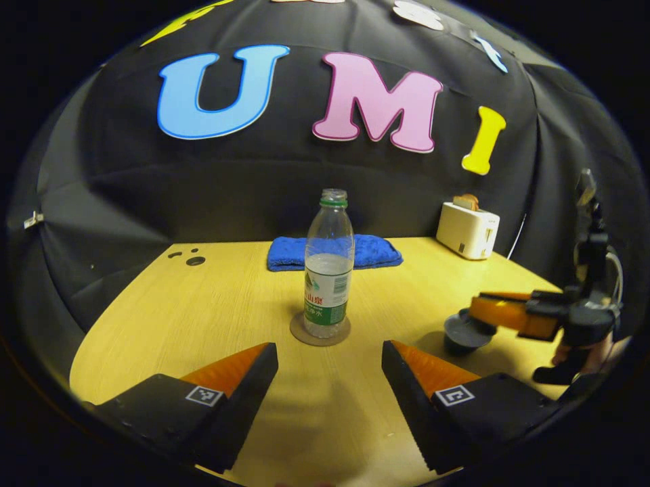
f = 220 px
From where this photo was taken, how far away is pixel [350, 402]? 6.9 in
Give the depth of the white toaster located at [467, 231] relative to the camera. 22.0 in
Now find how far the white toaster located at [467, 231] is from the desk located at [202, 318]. 27.6 in
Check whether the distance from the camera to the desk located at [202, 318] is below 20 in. yes
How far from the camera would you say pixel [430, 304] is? 14.2 in
